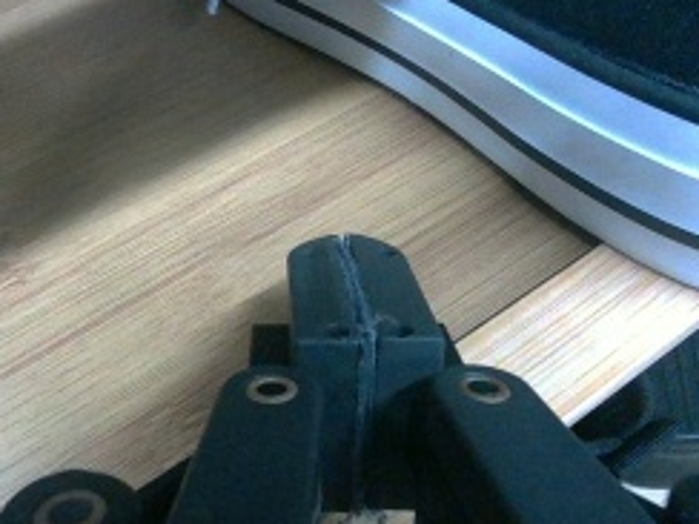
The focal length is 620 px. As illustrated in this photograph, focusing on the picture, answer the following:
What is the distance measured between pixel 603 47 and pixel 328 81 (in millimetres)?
67

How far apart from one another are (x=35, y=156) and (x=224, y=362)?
0.072 m

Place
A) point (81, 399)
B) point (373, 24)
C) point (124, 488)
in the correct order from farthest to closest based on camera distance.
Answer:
point (373, 24)
point (81, 399)
point (124, 488)

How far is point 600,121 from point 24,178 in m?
0.118

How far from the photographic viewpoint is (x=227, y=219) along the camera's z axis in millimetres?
127

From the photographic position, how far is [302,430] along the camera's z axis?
0.063 m

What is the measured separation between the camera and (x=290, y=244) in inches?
4.85

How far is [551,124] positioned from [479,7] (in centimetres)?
2.4

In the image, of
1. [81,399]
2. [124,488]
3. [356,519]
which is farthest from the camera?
[81,399]

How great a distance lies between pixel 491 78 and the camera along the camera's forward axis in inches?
4.50

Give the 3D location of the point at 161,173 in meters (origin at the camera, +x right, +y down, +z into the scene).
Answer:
(-0.042, -0.020, 0.135)

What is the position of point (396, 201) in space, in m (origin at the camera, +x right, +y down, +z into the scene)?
(0.009, -0.012, 0.128)

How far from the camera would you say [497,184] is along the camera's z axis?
0.425 feet

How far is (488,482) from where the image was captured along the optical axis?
0.190 feet

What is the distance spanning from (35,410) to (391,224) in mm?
75

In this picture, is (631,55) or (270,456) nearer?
(270,456)

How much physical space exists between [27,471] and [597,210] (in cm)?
10.7

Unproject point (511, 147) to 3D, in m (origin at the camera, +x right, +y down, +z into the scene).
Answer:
(0.030, -0.021, 0.121)

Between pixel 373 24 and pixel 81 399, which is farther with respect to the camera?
pixel 373 24

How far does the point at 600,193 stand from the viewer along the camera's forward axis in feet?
0.361

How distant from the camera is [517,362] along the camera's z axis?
0.106m

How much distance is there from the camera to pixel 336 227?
12.5cm

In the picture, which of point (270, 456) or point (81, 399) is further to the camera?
point (81, 399)
